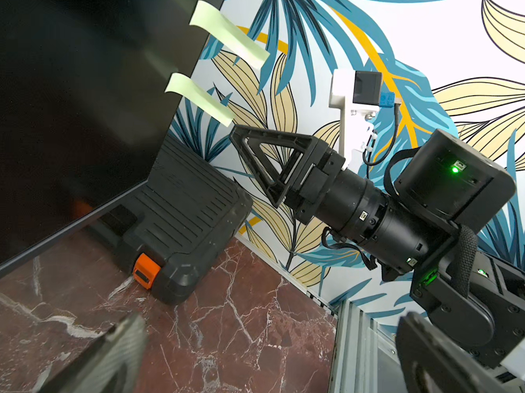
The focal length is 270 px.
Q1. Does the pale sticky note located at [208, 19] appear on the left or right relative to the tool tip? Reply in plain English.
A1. For alignment with the pale sticky note located at [208, 19], the direction of travel is left.

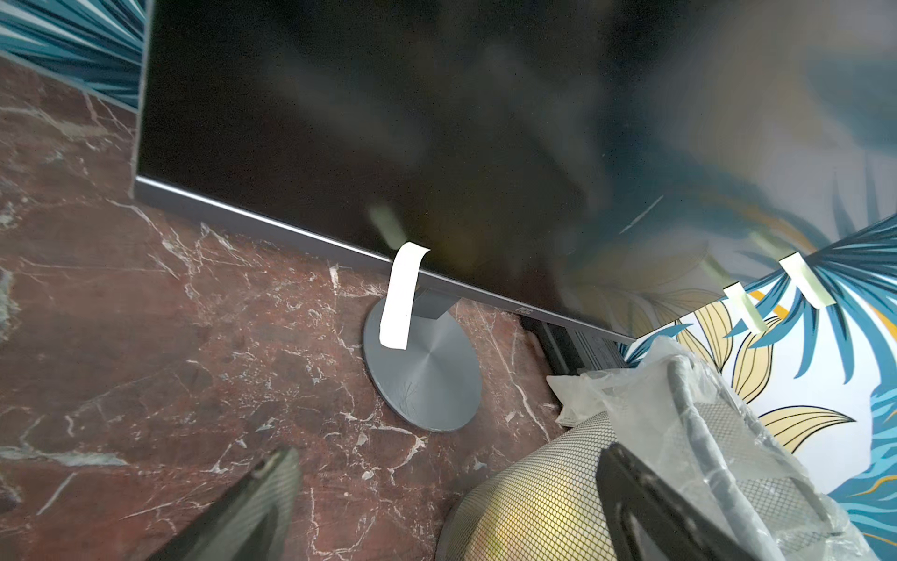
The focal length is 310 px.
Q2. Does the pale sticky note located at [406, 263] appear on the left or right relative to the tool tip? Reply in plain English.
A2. For alignment with the pale sticky note located at [406, 263], the direction of travel is left.

